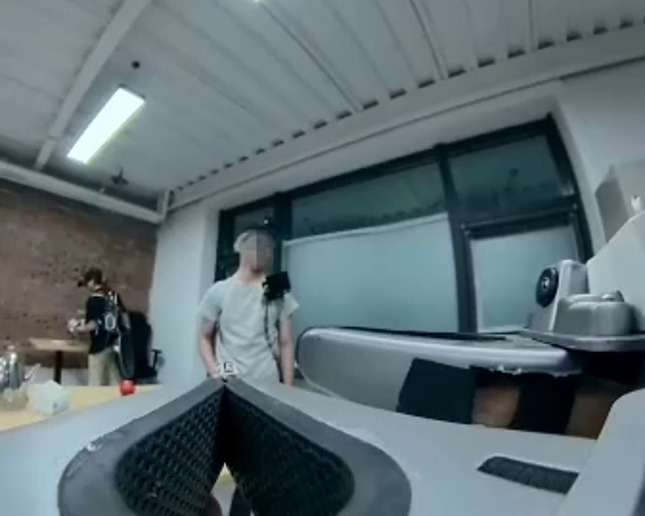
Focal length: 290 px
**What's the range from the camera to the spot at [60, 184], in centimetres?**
223.8 cm

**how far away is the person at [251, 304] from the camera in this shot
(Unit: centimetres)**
144.2 cm

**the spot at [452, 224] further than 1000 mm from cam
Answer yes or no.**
Yes

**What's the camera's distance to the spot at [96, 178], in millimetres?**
2869 mm

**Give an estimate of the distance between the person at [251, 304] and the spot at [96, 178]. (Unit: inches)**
123.6 in

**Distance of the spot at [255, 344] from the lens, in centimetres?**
142.6 cm

